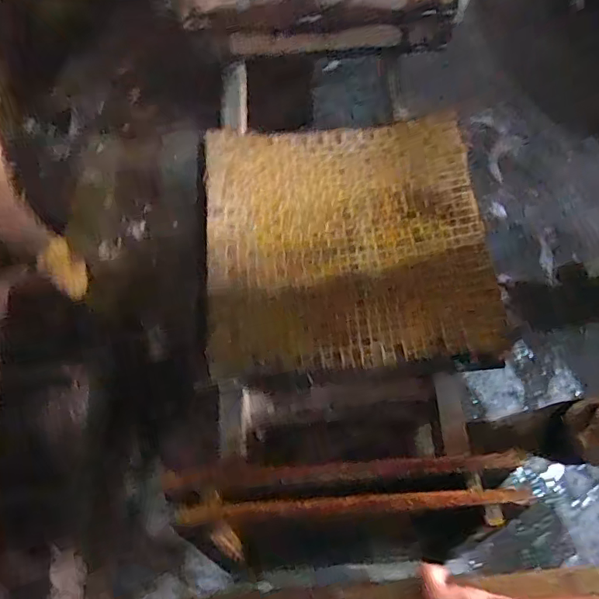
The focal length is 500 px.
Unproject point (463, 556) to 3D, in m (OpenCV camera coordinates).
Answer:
(0.336, 0.526, 1.000)

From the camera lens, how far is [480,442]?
41.65 inches

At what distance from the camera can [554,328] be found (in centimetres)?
128.3

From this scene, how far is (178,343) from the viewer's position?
115.7 cm

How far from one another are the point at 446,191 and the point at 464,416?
55.6 centimetres

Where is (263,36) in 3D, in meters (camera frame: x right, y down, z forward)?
(-0.075, -0.553, 1.045)

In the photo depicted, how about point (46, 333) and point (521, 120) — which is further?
point (521, 120)

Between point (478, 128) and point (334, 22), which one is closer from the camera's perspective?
point (334, 22)

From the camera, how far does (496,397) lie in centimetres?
118.8

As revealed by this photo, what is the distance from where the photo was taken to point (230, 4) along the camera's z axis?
3.197ft

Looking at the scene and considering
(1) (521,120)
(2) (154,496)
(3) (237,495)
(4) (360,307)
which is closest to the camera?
(3) (237,495)

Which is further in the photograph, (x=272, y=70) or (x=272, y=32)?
(x=272, y=70)

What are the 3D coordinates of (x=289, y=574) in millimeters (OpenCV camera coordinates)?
(-23, 609, 1093)

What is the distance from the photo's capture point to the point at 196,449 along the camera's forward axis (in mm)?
1177

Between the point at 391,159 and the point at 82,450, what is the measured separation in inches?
34.17

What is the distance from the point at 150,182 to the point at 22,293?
666 millimetres

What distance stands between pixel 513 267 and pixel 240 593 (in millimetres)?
1073

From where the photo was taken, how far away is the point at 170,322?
3.748 feet

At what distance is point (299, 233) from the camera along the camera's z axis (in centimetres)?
90.9

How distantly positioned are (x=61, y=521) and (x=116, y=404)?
0.24 metres

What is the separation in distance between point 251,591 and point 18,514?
0.51 meters

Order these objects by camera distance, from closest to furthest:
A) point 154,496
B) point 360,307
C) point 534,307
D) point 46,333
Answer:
point 360,307, point 46,333, point 154,496, point 534,307

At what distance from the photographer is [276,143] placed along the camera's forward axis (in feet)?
3.19
